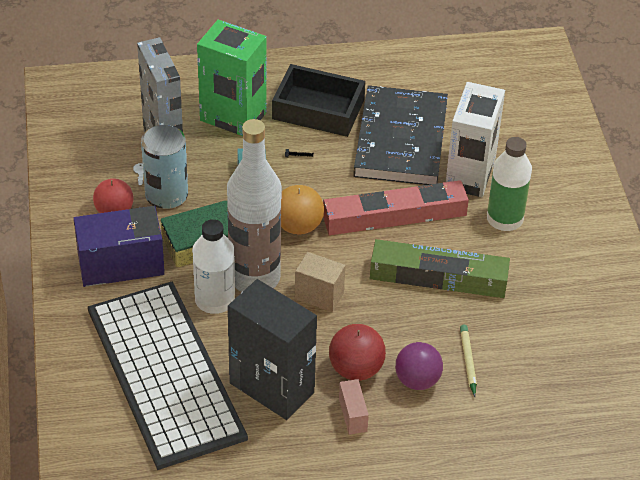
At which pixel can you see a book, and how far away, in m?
(401,135), 2.661 m

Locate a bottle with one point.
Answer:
[509, 186]

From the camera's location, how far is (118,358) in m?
2.348

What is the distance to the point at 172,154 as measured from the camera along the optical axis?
248.4 cm

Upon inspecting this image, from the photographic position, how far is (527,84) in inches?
109.58

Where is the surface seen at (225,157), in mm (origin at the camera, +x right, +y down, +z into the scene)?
(-149, -130, 2650)

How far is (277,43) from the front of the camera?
377.8 centimetres

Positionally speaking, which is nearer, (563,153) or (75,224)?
(75,224)

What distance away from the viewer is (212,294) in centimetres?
239.9

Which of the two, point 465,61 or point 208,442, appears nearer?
point 208,442

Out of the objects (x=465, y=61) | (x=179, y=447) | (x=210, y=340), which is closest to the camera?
(x=179, y=447)

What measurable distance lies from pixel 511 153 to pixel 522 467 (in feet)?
1.560

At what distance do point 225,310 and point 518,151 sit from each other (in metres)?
0.486

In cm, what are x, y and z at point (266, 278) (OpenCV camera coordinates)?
(-7.8, 5.6, 243.8)

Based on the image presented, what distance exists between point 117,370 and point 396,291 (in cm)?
42.9

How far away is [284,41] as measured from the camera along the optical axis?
12.414 ft

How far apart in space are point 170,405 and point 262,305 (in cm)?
20.4

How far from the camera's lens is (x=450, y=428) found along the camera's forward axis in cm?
230.0

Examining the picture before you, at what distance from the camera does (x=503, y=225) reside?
254.8 centimetres
